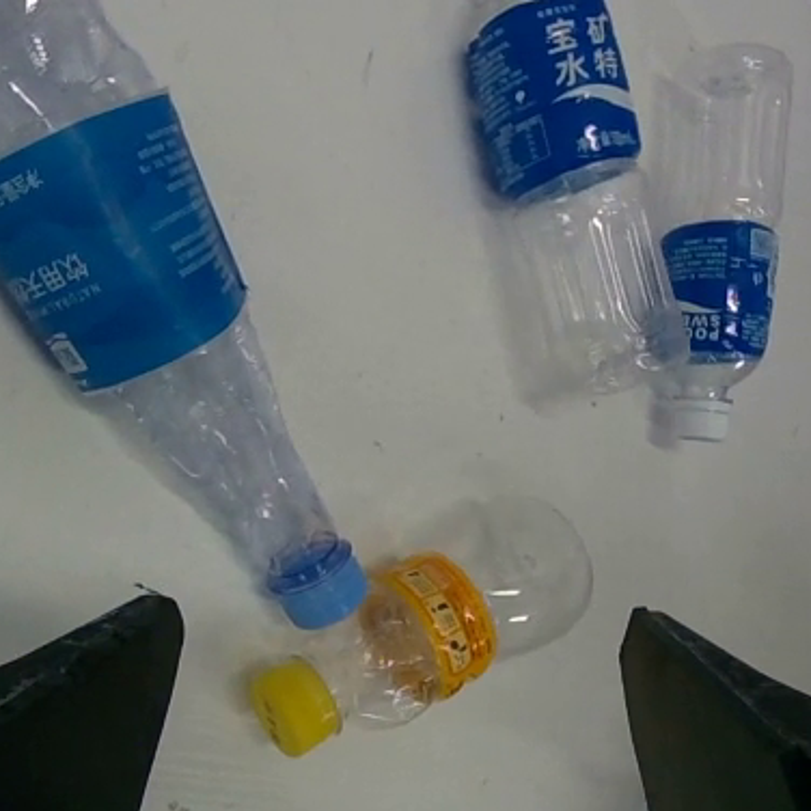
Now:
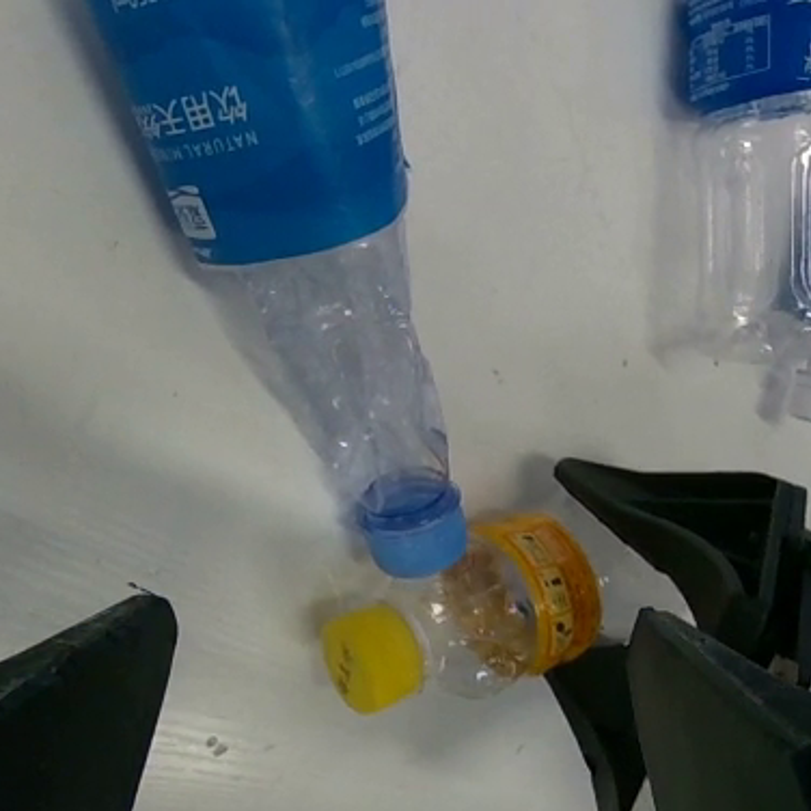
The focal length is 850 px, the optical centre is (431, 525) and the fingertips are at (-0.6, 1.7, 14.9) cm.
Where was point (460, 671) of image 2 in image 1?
[375, 703]
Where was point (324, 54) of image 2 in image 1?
[138, 217]
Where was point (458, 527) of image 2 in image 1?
[355, 575]
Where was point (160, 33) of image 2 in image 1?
[12, 225]
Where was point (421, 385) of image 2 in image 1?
[288, 457]
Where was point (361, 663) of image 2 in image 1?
[280, 711]
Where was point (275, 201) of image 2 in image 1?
[123, 332]
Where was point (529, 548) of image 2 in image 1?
[414, 582]
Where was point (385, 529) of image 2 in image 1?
[289, 588]
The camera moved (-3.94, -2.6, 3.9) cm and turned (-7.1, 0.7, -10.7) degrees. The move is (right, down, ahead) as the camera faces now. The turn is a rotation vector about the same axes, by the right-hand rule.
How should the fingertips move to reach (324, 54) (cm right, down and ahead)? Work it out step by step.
In image 1: (138, 217)
Lens distortion: small
With the camera's turn undone = (138, 217) rotated by (7.1, -0.7, 10.7) degrees = (185, 36)
Parallax in x = 185 − 324 = -139 px
Pixels from centre = 185 − 431 = -246 px
Depth = (focal length × move right − pixels from centre × move ahead) ÷ parallax = (850 × (-3.94) − (-246) × 3.9) ÷ (-139) = (-3349 − (-959.4)) ÷ (-139) = -2389.6 ÷ (-139) = 17.2 cm
Right of the camera = (x − centre x) × depth ÷ focal length = (324 − 431) × 17.2 ÷ 850 = -2.2 cm
Down from the camera = (y − centre y) × depth ÷ focal length = (54 − 525) × 17.2 ÷ 850 = -9.5 cm
Offset = (right, down, depth) − fingertips = (-2.2, -9.5, 17.2) − (-0.6, 1.7, 14.9) = (-1.6, -11.2, 2.3) cm
Between the fingers? no
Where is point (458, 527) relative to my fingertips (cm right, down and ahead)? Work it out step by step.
In image 1: (355, 575)
Lens distortion: small
With the camera's turn undone = (355, 575) rotated by (7.1, -0.7, 10.7) degrees = (346, 454)
Parallax in x = 346 − 458 = -112 px
Pixels from centre = 346 − 431 = -85 px
Depth = (focal length × move right − pixels from centre × move ahead) ÷ parallax = (850 × (-3.94) − (-85) × 3.9) ÷ (-112) = (-3349 − (-331.5)) ÷ (-112) = -3017.5 ÷ (-112) = 26.9 cm
Right of the camera = (x − centre x) × depth ÷ focal length = (458 − 431) × 26.9 ÷ 850 = 0.9 cm
Down from the camera = (y − centre y) × depth ÷ focal length = (527 − 525) × 26.9 ÷ 850 = 0.1 cm
Offset = (right, down, depth) − fingertips = (0.9, 0.1, 26.9) − (-0.6, 1.7, 14.9) = (1.5, -1.6, 12.0) cm
Between the fingers? no
